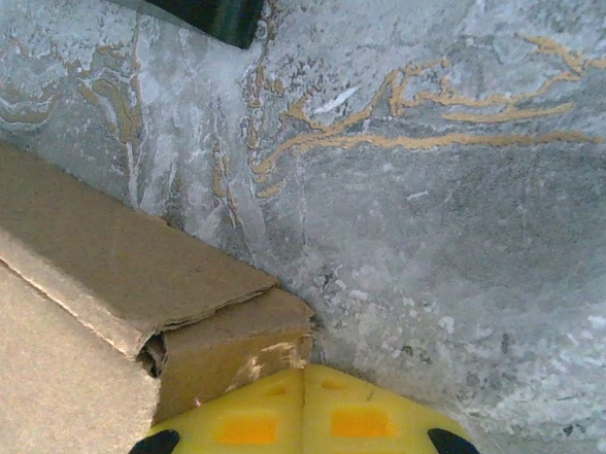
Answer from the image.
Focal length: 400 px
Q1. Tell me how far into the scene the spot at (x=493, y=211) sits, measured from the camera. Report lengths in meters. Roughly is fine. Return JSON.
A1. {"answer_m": 0.07}

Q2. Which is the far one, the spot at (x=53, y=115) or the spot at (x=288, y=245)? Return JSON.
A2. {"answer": "spot at (x=53, y=115)"}

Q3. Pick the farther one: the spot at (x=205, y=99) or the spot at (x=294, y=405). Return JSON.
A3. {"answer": "spot at (x=205, y=99)"}

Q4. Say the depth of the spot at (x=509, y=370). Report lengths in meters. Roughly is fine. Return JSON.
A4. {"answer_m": 0.07}

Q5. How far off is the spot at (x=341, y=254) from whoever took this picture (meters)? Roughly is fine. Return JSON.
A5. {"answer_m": 0.09}

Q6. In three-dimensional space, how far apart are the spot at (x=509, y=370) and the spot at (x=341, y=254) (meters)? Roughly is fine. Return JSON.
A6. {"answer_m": 0.04}

